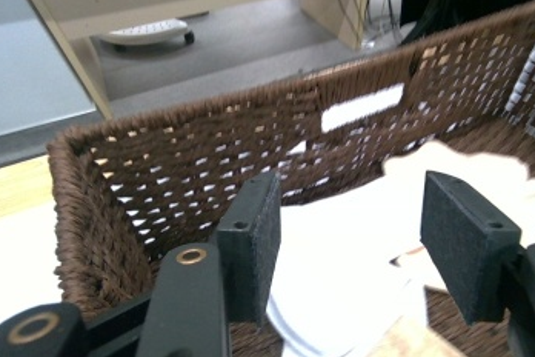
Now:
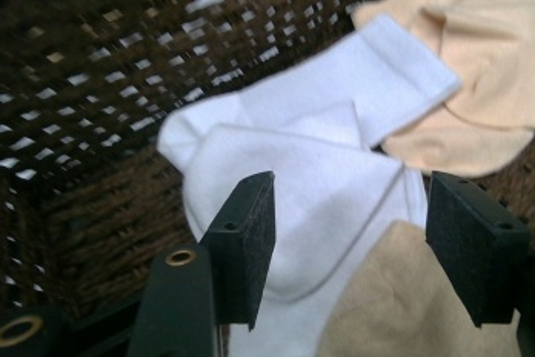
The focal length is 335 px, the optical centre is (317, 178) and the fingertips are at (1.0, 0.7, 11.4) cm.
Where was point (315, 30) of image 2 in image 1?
[356, 169]
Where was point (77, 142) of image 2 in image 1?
[183, 218]
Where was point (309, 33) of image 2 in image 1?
[352, 171]
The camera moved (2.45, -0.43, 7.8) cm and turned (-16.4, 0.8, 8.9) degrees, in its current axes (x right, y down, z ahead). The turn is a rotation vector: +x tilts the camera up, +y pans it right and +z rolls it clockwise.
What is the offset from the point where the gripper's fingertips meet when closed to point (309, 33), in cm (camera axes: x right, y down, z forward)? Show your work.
In image 1: (352, 171)
Lens distortion: small
With the camera's turn undone = (352, 171) rotated by (16.4, -0.8, -8.9) degrees = (340, 67)
Shift in y = 67 − 33 = 34 px
Pixels from centre = 67 − 178 = -111 px
Depth = (focal length × move down − pixels from centre × move ahead) ÷ shift = (335 × (-0.43) − (-111) × 7.8) ÷ 34 = (-144.05 − (-865.8)) ÷ 34 = 721.75 ÷ 34 = 21.2 cm
Right of the camera = (x − centre x) × depth ÷ focal length = (309 − 317) × 21.2 ÷ 335 = -0.5 cm
Down from the camera = (y − centre y) × depth ÷ focal length = (33 − 178) × 21.2 ÷ 335 = -9.2 cm
From the fingertips = (right, down, depth) − fingertips = (-0.5, -9.2, 21.2) − (1.0, 0.7, 11.4) = (-1.5, -9.9, 9.8) cm
Is that point where the fingertips would close? no
